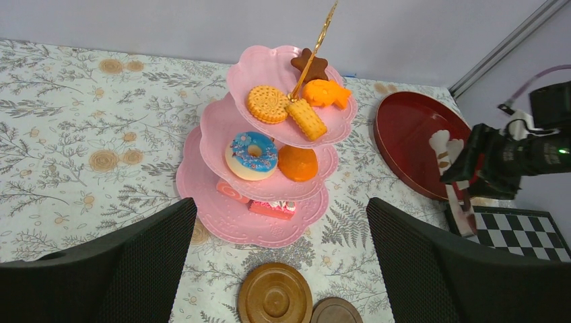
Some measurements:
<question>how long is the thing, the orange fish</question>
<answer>I'd guess 5.9 centimetres.</answer>
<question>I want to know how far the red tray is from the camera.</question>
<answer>Approximately 73.0 centimetres.</answer>
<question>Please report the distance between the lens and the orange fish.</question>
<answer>33.9 centimetres.</answer>
